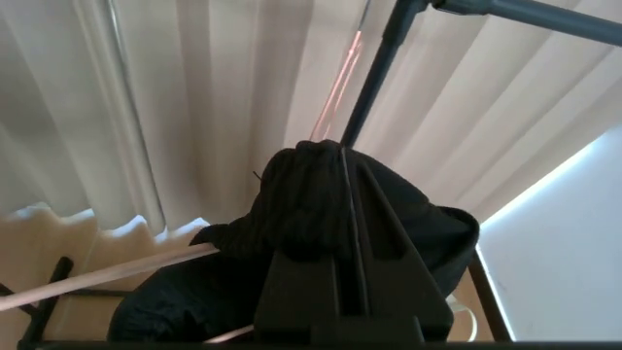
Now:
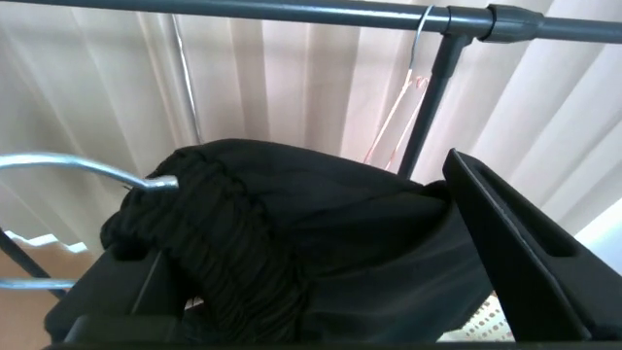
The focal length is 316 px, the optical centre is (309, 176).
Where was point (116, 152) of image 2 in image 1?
[28, 98]
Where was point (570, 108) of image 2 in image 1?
[511, 93]
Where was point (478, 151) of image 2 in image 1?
[425, 127]
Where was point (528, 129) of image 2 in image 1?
[472, 110]
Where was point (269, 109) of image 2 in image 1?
[214, 65]
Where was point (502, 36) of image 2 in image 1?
[457, 6]
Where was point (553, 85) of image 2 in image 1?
[499, 68]
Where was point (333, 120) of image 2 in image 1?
[284, 83]
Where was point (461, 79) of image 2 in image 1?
[415, 52]
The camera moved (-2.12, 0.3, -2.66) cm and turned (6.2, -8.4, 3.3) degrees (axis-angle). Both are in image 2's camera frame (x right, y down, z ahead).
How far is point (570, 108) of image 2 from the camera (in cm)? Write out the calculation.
In image 1: (511, 93)
Lens distortion: small
With the camera's turn undone = (511, 93) rotated by (-6.2, 8.4, -3.3) degrees = (572, 108)
Shift in x = 572 - 570 = 2 px, too small to triangulate
Estimated depth ≈ 80.5 cm
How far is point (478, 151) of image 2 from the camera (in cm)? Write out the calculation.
In image 1: (425, 127)
Lens distortion: small
With the camera's turn undone = (425, 127) rotated by (-6.2, 8.4, -3.3) degrees = (477, 151)
Shift in x = 477 - 478 = -1 px, too small to triangulate
Estimated depth ≈ 91.4 cm
